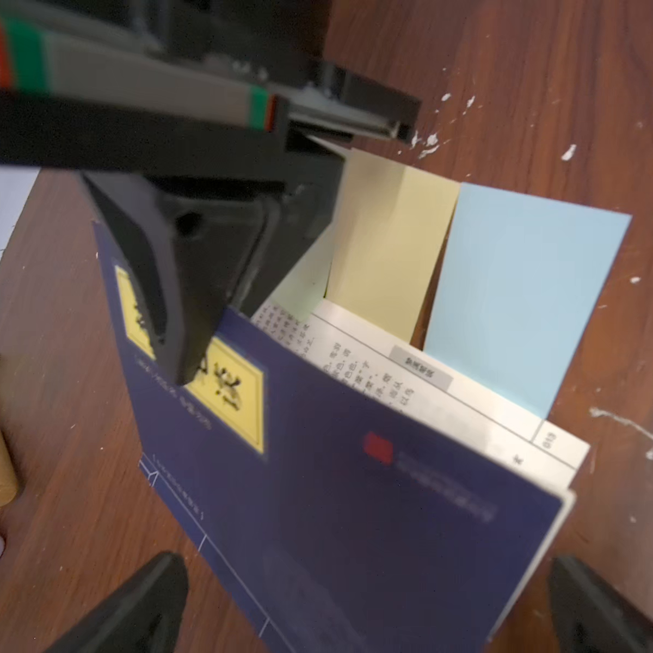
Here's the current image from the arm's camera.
Measured from the fingertips, the pale square sticky note at (x=386, y=252) is 11.9 cm away.
Measured from the fingertips, the light blue sticky note at (x=531, y=250) is 12.4 cm away.
